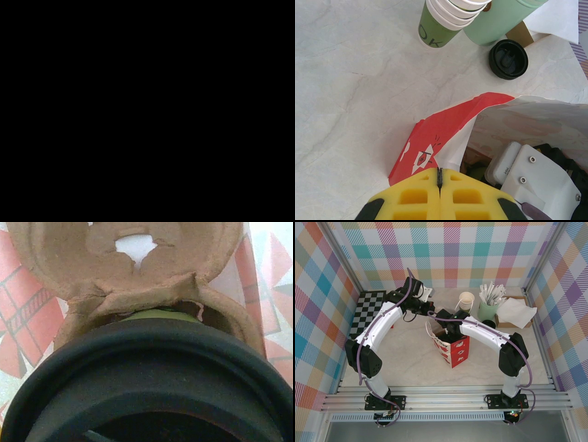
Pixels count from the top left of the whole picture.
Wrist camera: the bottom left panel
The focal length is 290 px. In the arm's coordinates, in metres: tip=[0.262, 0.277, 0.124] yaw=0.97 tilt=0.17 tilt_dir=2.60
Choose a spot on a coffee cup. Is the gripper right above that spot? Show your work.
Coffee cup: at (155, 376)
Going straight down, the gripper lands at: (149, 435)
Error right in the image ≈ 0.002 m
Error up in the image ≈ 0.029 m
Image right, in the arm's axes = (cos(yaw), sin(yaw)) = (cos(0.97), sin(0.97)) = (0.565, 0.825)
Image up, in the arm's axes = (-sin(yaw), cos(yaw)) = (-0.825, 0.565)
Move = error right × image right + error up × image up = 0.002 × (0.565, 0.825) + 0.029 × (-0.825, 0.565) = (-0.023, 0.018) m
New position = tip + move = (0.262, 0.277) + (-0.023, 0.018) = (0.239, 0.295) m
Distance to move = √((-0.023)² + 0.018²) = 0.029 m
Lined up (within 0.02 m)? 0.029 ≥ 0.02, so no
